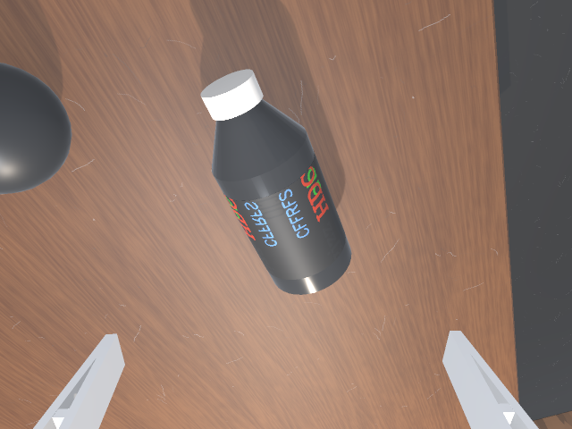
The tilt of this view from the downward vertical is 36°.
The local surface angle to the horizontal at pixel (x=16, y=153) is 37°.
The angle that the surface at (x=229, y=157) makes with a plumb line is 45°.
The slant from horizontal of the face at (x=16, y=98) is 65°.
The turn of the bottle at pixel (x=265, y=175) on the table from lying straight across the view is 69°.
